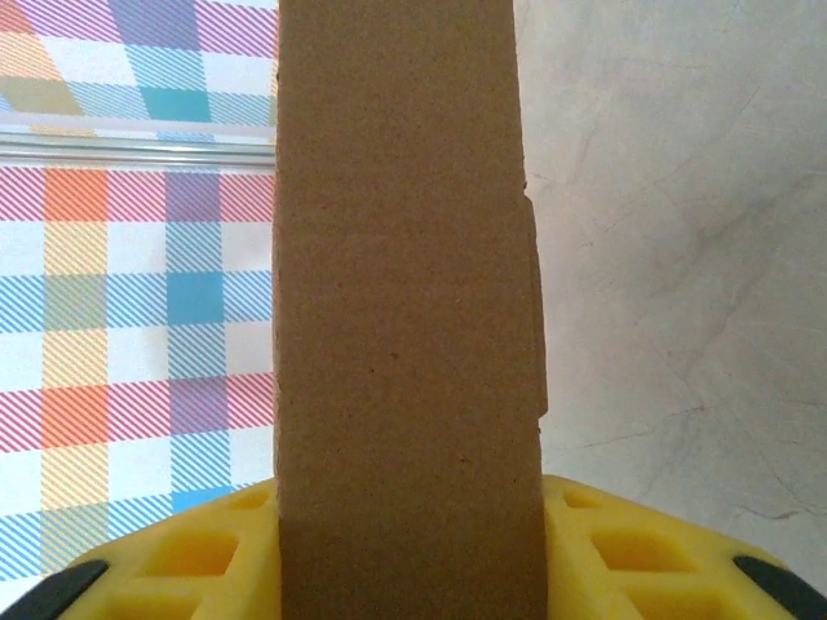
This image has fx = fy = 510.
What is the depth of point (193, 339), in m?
0.821
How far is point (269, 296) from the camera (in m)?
0.870
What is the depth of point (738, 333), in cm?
22.5
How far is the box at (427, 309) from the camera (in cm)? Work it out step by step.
Physical span ~ 4.3 cm
Edge pixels: (275, 311), (542, 308)
Span in pixels = sqrt((542 - 275)**2 + (311 - 308)**2) = 267 px
Depth = focal length * physical span / span in pixels = 510 * 4.3 / 267 = 8.2 cm
